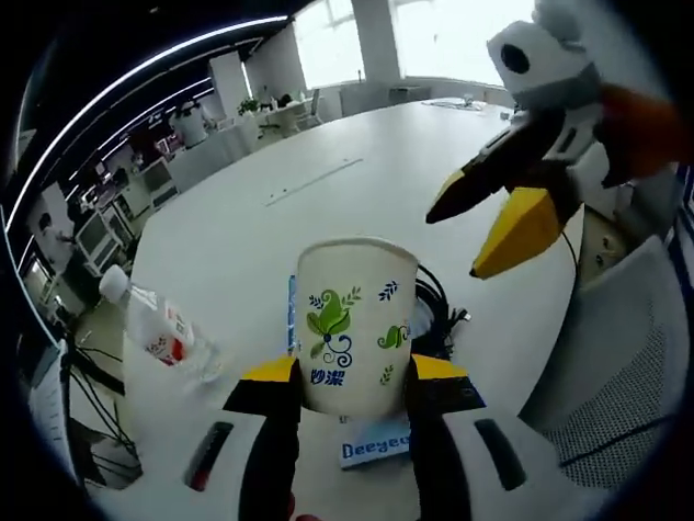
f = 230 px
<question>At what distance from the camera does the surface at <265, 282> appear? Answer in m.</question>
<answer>I'd estimate 0.330 meters.</answer>
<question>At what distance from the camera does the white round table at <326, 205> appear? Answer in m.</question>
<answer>I'd estimate 0.447 meters.</answer>
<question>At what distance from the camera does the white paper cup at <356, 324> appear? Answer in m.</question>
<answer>I'd estimate 0.095 meters.</answer>
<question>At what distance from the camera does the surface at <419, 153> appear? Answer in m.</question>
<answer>I'd estimate 0.572 meters.</answer>
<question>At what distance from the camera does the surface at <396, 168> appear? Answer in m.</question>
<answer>I'd estimate 0.518 meters.</answer>
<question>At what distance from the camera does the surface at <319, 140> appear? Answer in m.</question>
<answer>I'd estimate 0.826 meters.</answer>
